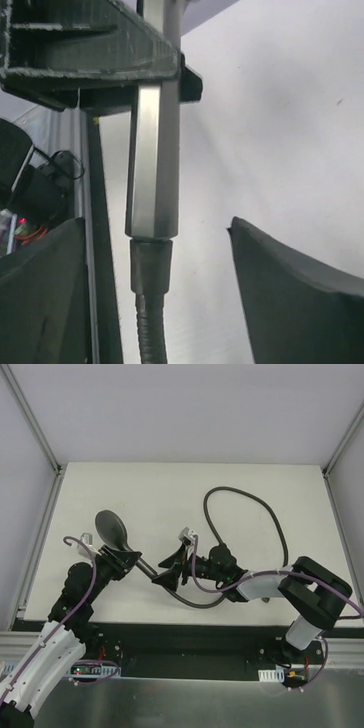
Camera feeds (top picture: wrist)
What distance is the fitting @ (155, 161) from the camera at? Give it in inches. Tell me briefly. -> It's roughly 5.7 inches from the lens.
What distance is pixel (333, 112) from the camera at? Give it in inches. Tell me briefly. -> It's roughly 12.1 inches from the lens.
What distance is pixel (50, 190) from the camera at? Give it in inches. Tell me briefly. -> It's roughly 14.6 inches from the lens.
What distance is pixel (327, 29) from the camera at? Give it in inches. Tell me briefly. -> It's roughly 14.6 inches from the lens.
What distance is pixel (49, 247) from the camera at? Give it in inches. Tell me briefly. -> It's roughly 4.1 inches from the lens.
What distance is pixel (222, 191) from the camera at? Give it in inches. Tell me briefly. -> It's roughly 12.2 inches from the lens.
